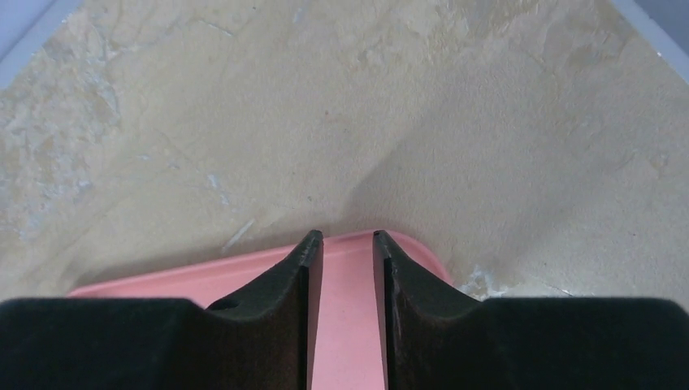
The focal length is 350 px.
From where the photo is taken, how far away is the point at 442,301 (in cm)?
7.5

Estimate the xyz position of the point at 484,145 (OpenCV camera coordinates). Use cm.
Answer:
(6.2, -2.6, 16.5)

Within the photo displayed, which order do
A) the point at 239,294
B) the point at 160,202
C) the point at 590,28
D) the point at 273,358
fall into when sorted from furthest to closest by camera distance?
the point at 160,202
the point at 590,28
the point at 239,294
the point at 273,358

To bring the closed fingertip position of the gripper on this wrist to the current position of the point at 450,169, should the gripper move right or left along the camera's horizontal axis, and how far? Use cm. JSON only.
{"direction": "right", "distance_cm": 4.9}

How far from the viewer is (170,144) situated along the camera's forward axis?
0.618 ft

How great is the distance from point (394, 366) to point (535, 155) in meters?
0.125

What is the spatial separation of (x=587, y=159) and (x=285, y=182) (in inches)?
5.59

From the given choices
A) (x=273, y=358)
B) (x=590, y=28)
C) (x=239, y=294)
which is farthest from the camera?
(x=590, y=28)

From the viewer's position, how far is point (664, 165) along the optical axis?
0.504 ft

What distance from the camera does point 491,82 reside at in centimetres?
16.4

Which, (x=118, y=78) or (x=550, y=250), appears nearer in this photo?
(x=550, y=250)

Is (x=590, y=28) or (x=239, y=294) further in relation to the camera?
(x=590, y=28)

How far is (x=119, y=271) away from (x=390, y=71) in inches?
7.13

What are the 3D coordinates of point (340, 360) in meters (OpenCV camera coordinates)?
(-0.006, 0.080, 0.177)

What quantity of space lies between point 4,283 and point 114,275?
0.074 metres

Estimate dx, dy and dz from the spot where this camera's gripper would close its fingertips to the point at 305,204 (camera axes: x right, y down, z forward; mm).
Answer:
(-21, -13, 28)

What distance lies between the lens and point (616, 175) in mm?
157

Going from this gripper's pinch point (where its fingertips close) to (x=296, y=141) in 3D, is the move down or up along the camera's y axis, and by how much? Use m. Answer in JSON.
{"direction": "up", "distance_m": 0.045}

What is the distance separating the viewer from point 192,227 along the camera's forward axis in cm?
18.7

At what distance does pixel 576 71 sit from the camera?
158mm

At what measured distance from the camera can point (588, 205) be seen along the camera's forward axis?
0.520ft

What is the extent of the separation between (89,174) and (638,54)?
0.924 ft

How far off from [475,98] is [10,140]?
260 millimetres

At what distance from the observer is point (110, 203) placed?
0.195 m

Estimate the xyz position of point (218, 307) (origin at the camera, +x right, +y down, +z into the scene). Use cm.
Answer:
(-2.7, 2.2, 7.3)

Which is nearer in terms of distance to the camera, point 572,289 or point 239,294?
point 239,294

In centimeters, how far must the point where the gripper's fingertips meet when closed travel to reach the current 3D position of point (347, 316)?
5.0
